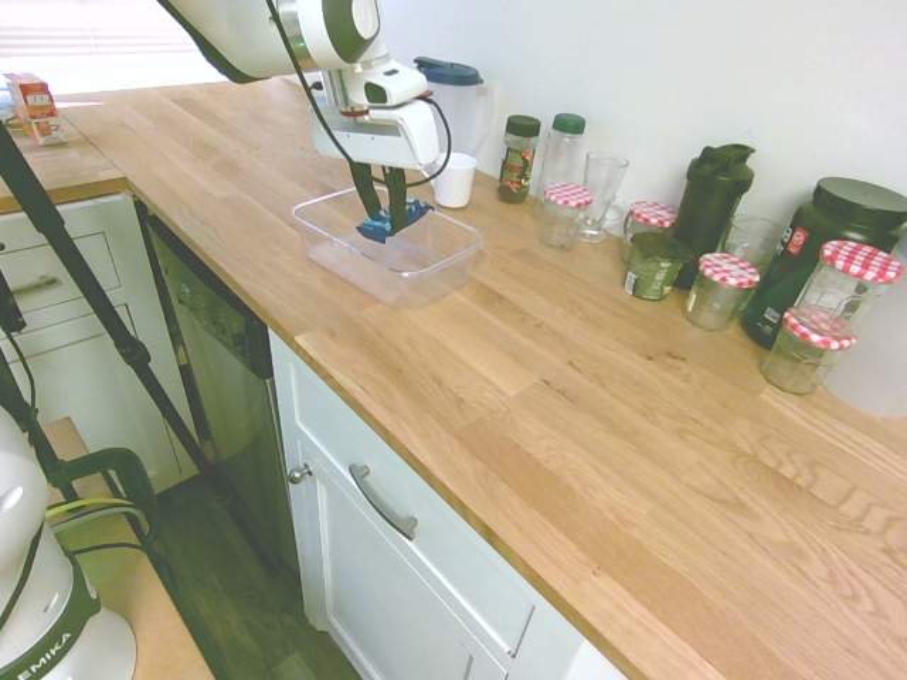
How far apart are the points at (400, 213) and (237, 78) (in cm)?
25.4
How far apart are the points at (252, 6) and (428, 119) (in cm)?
21.5
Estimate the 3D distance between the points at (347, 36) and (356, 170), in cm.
22.7
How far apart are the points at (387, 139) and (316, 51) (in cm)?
14.9
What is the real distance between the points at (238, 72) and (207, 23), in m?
0.058
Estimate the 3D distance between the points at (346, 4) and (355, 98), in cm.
12.7
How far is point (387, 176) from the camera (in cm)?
72.2
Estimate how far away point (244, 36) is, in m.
0.540
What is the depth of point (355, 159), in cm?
74.3
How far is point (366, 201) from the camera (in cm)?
77.6
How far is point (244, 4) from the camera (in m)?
0.528
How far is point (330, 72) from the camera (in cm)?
63.8
